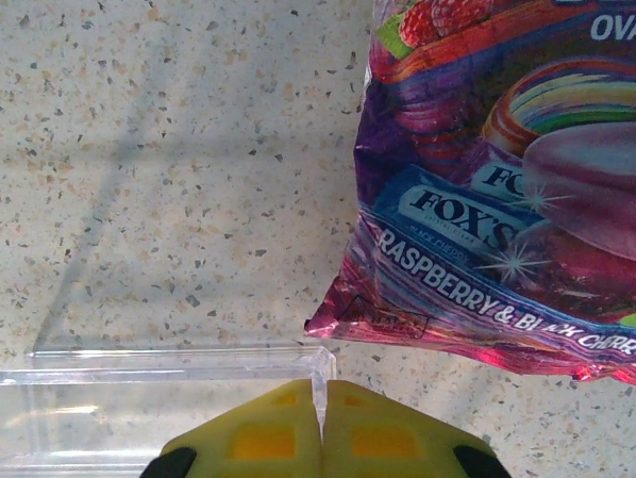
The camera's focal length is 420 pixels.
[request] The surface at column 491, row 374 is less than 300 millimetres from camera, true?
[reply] yes
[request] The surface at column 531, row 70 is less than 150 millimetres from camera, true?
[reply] yes
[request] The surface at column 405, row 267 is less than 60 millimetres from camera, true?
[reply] no
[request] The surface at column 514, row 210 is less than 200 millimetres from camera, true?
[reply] yes
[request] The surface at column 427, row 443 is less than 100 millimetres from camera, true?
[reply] yes
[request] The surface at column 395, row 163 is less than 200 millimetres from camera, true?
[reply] yes
